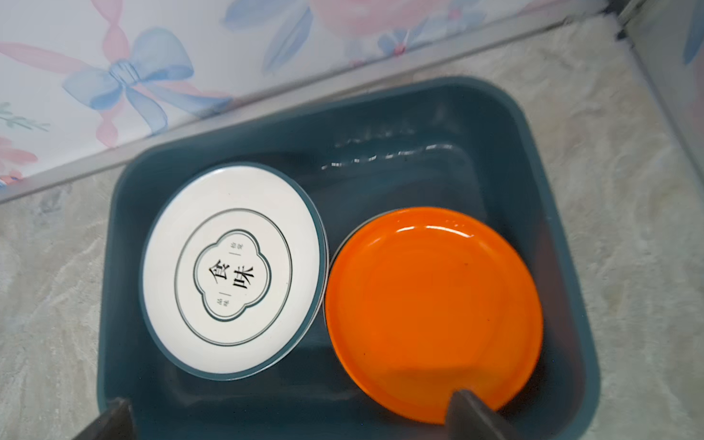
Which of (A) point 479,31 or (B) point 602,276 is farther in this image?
(A) point 479,31

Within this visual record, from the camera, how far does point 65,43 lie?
0.859 feet

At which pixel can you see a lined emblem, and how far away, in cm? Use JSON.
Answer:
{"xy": [230, 276], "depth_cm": 28.5}

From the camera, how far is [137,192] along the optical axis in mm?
287

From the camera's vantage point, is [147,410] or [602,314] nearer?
[147,410]

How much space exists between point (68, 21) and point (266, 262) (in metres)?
0.265

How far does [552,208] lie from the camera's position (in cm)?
24.2

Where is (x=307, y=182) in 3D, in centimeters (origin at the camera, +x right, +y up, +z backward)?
(-4.9, 3.6, -33.1)

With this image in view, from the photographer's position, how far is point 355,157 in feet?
1.081

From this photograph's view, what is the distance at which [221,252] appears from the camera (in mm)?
293

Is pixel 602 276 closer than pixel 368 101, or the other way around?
pixel 368 101

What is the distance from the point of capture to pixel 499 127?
0.907 feet

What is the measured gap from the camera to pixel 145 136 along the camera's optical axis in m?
0.385

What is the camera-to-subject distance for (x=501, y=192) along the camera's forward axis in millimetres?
292

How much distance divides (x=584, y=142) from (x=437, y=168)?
123 mm

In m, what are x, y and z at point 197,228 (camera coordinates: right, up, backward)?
(-0.155, -0.008, -0.299)

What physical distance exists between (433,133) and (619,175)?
15.3cm

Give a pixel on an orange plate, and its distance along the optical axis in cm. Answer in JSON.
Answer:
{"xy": [431, 312], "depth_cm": 27.1}

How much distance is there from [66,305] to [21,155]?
20.3cm
